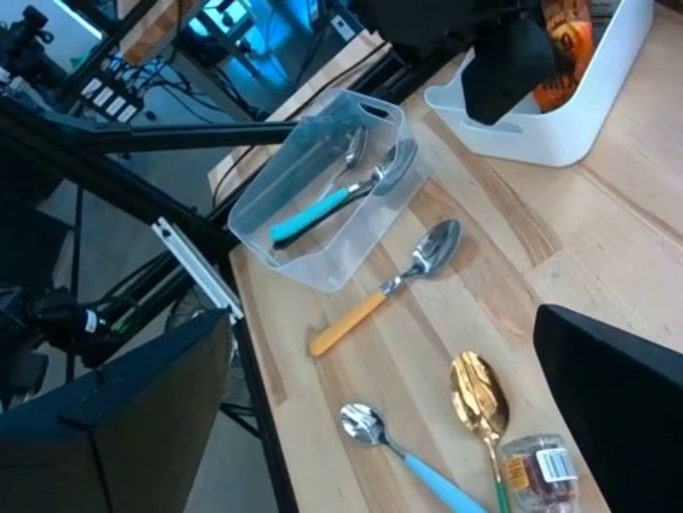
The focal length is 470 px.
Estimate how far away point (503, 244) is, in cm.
40.7
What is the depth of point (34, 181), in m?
3.243
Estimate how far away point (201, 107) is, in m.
1.816
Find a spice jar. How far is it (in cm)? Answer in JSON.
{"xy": [538, 469], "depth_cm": 28.2}
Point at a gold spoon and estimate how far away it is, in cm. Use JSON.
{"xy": [477, 396], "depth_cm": 33.8}
